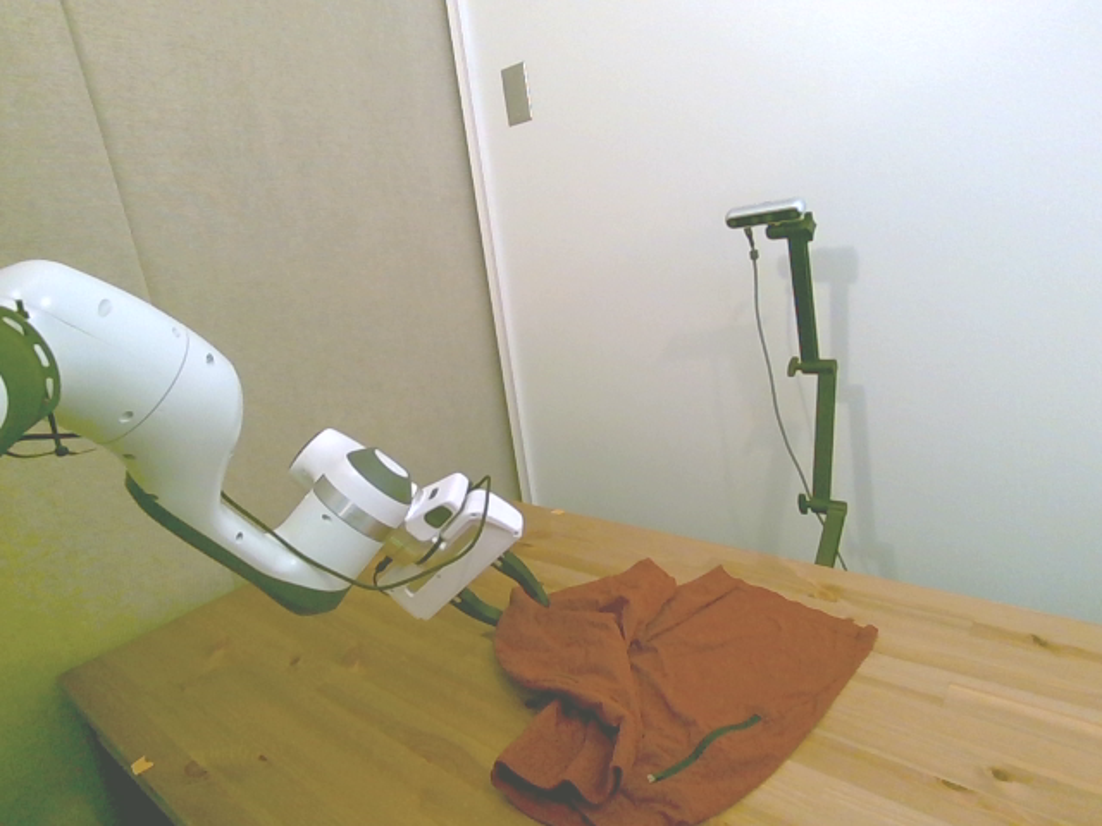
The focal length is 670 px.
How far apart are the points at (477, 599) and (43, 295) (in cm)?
58.0
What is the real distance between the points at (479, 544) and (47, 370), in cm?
48.6
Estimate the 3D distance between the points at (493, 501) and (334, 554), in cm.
19.8
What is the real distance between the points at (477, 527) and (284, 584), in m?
0.225
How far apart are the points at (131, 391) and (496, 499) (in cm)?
42.1
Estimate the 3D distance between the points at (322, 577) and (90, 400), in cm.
28.4
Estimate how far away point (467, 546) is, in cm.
80.5
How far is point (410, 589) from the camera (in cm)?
84.2
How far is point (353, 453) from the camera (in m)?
0.698
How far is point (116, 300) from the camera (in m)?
0.470
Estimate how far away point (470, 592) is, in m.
0.860
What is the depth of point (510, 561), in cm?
82.1
